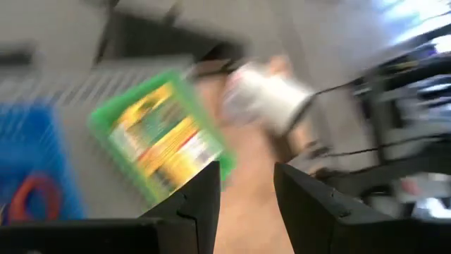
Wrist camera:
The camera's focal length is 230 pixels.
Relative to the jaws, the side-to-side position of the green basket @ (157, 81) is nine centimetres to the left.
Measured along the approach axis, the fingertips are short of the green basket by seventeen centimetres.
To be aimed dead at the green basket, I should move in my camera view up.
